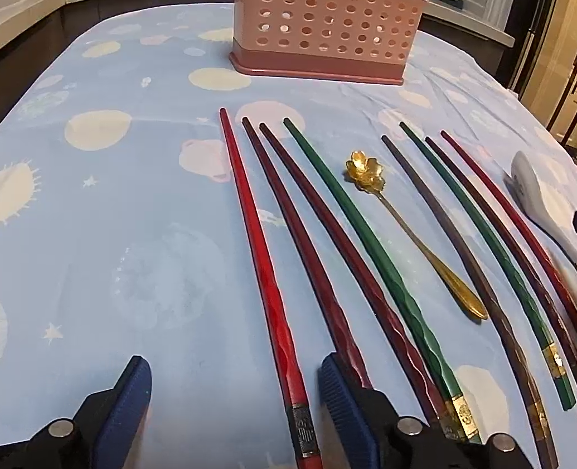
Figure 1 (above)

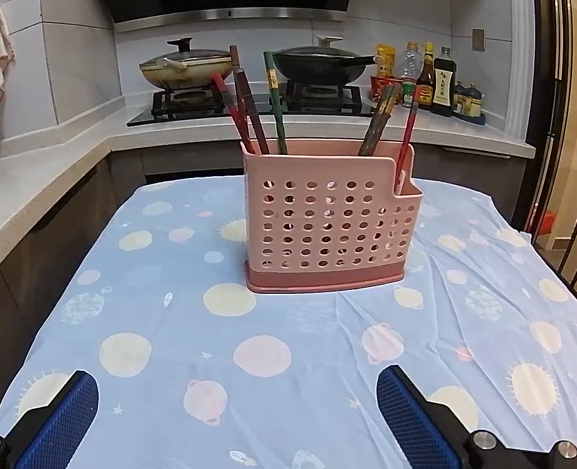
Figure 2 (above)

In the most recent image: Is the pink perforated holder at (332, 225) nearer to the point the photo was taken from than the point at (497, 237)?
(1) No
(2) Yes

(2) Yes

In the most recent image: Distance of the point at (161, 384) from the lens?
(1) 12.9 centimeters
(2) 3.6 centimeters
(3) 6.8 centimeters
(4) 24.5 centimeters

(4) 24.5 centimeters

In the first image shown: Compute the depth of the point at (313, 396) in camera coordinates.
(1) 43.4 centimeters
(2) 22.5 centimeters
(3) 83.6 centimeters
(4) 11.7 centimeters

(4) 11.7 centimeters

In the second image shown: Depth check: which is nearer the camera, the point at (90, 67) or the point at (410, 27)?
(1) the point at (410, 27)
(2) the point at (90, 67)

(2) the point at (90, 67)

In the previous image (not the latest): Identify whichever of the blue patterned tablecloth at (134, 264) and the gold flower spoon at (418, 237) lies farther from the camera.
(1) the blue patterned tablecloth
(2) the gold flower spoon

(2) the gold flower spoon

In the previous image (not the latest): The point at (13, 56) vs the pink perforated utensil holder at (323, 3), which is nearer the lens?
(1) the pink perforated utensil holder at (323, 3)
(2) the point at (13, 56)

(1) the pink perforated utensil holder at (323, 3)

